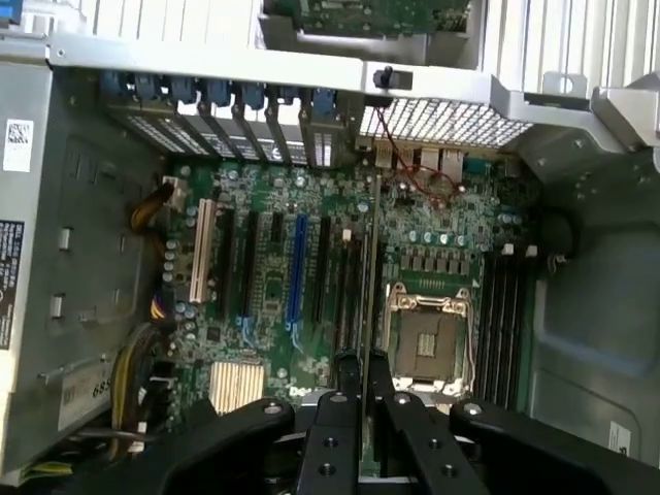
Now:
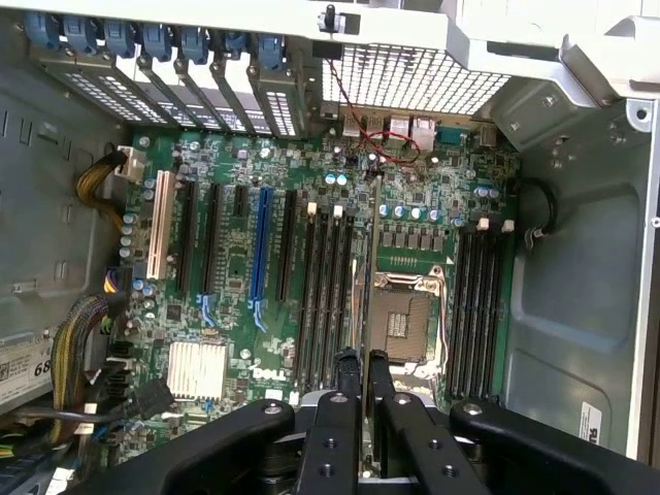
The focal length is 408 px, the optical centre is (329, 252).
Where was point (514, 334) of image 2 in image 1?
[537, 354]
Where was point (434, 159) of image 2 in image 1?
[461, 188]
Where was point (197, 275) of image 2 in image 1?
[236, 298]
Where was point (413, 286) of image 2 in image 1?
[441, 307]
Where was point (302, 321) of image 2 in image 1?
[336, 341]
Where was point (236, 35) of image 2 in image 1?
[292, 85]
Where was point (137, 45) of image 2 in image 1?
[198, 92]
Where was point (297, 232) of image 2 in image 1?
[331, 257]
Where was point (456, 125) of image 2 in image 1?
[482, 156]
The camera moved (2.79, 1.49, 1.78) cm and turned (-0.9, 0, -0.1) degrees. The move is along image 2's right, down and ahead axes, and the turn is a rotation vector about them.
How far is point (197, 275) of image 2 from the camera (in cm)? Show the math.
Match in image 1: (236, 298)
Lens distortion: small
Corrected for the turn = (236, 298) rotated by (0.9, 0, 0.1) degrees = (236, 291)
Shift in x = 236 - 197 = 39 px
Pixels from centre = 236 - 329 = -93 px
Depth = (focal length * move right - pixels from centre * move ahead) / shift = (408 * 2.79 - (-93) * 1.78) / 39 = (1138.32 - (-165.54)) / 39 = 1303.86 / 39 = 33.4 cm
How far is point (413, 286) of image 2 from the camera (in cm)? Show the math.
Match in image 1: (441, 307)
Lens distortion: small
Corrected for the turn = (441, 307) rotated by (0.9, 0, 0.1) degrees = (441, 301)
Shift in x = 441 - 413 = 28 px
Pixels from centre = 441 - 329 = 112 px
Depth = (focal length * move right - pixels from centre * move ahead) / shift = (408 * 2.79 - 112 * 1.78) / 28 = (1138.32 - 199.36) / 28 = 938.96 / 28 = 33.5 cm
